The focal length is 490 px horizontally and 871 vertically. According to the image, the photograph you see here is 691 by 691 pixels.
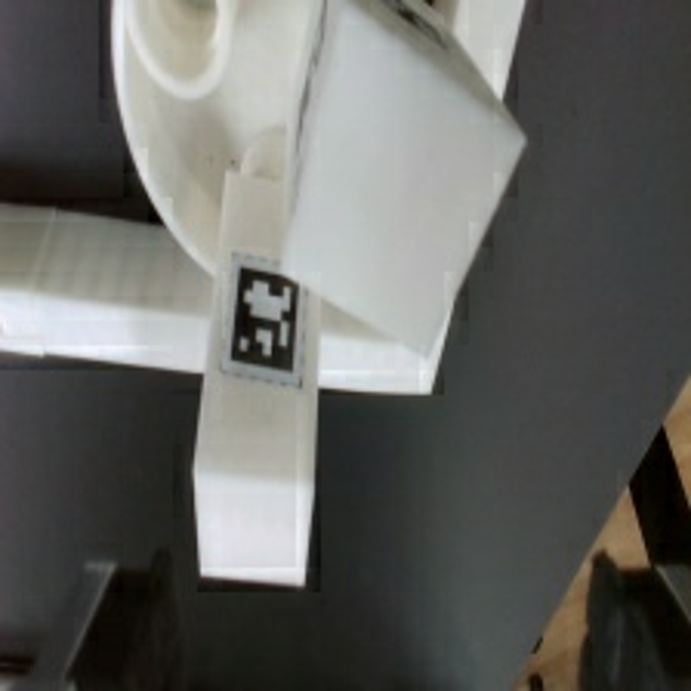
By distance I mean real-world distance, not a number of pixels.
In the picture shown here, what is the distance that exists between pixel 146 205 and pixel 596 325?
0.729 feet

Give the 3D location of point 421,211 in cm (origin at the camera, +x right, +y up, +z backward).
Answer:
(1.4, 1.4, -9.5)

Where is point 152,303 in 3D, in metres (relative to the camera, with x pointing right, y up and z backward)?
(-0.083, 0.009, -0.205)

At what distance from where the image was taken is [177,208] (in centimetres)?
18.0

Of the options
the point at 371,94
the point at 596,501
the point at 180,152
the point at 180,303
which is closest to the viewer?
the point at 371,94

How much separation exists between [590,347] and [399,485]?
0.394 feet

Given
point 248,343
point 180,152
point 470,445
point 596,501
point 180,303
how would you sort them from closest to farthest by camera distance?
point 248,343 → point 180,152 → point 180,303 → point 470,445 → point 596,501

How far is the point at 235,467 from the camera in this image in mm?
145

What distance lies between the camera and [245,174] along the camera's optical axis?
0.17 meters

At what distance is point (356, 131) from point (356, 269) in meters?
0.02

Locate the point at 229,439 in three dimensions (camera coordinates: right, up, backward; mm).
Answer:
(-36, -17, -146)

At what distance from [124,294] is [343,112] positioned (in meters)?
0.15

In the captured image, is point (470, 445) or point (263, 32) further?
point (470, 445)

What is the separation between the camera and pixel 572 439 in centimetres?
29.4

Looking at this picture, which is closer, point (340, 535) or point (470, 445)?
point (470, 445)

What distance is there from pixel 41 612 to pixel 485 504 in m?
0.33

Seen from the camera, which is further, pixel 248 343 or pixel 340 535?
pixel 340 535

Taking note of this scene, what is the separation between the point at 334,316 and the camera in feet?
0.71

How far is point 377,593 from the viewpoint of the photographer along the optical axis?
1.218ft

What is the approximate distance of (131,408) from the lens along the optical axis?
272 millimetres

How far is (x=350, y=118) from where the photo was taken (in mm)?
87

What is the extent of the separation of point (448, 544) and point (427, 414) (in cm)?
8.8

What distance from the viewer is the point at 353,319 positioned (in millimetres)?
217
